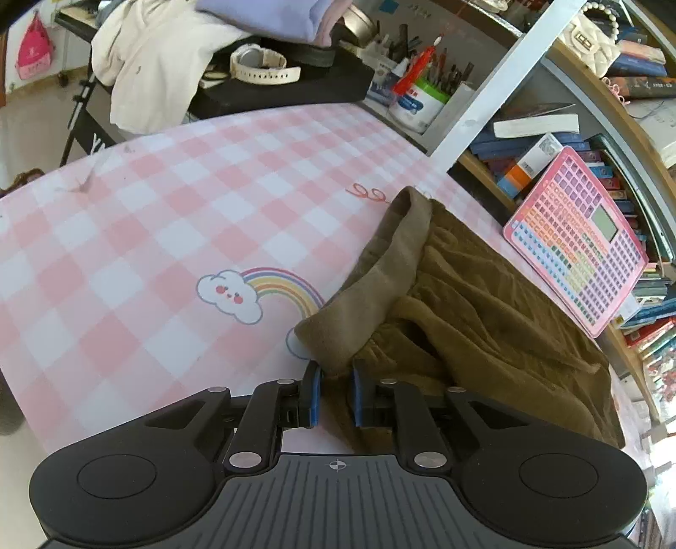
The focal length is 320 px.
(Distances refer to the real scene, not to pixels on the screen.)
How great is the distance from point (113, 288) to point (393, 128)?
571mm

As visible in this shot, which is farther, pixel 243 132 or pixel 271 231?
pixel 243 132

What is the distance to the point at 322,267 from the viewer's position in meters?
0.224

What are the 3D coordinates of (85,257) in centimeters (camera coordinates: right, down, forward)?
(-14.6, -2.0, 13.8)

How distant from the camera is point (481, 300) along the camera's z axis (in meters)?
0.255

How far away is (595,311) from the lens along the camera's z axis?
0.453 m

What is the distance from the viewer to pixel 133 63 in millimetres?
269

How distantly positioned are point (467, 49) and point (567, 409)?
75.5cm

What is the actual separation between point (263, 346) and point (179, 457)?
112mm

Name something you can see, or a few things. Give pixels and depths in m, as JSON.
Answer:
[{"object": "pink checked counter", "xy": [127, 220], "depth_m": 0.165}]

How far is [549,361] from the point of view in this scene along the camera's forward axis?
28.8cm

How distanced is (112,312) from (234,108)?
0.889 feet

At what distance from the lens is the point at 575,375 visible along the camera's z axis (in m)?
0.316

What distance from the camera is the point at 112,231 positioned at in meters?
0.156

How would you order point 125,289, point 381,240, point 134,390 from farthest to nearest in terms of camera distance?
1. point 381,240
2. point 125,289
3. point 134,390

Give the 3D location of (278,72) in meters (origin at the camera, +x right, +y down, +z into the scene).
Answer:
(-0.071, -0.258, 0.303)

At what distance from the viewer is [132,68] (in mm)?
271

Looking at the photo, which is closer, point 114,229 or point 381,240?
point 114,229
